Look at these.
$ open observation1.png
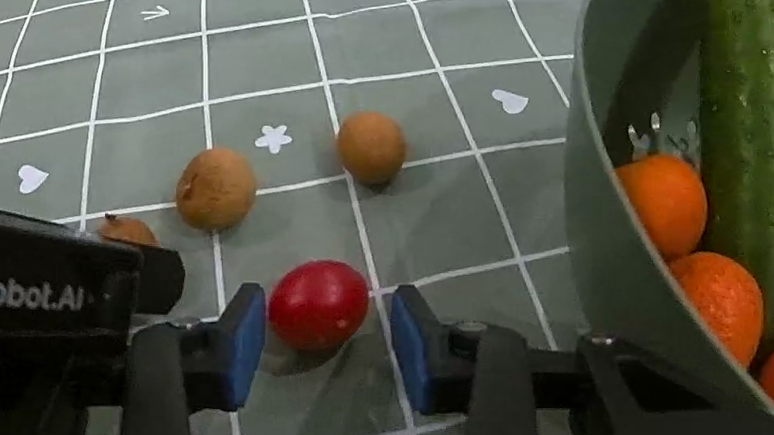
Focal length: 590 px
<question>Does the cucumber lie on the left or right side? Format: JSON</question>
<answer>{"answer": "right"}</answer>
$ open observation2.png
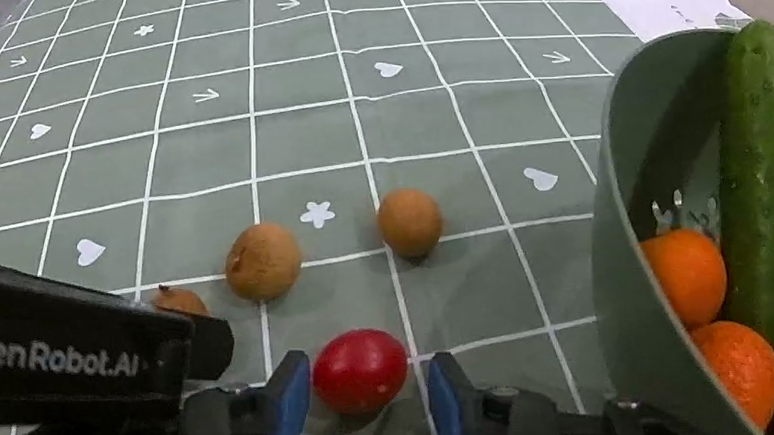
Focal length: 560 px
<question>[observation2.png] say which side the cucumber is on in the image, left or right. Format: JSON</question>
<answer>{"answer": "right"}</answer>
